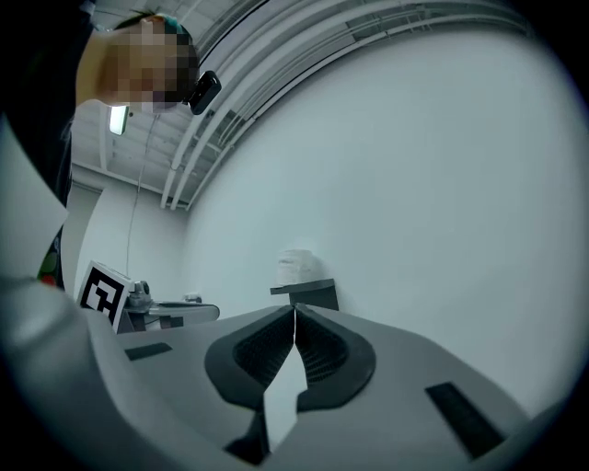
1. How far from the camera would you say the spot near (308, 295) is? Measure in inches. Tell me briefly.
Maybe 15.0 inches.
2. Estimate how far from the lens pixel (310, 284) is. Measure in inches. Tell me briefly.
12.7 inches from the camera.
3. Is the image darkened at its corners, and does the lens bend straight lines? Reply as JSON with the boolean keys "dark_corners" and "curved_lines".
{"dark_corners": true, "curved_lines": true}
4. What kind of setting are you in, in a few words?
An indoor room with exposed ceiling pipes
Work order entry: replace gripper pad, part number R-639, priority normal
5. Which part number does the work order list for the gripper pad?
The work order lists part number R-639.
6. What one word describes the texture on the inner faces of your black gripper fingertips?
Ridged
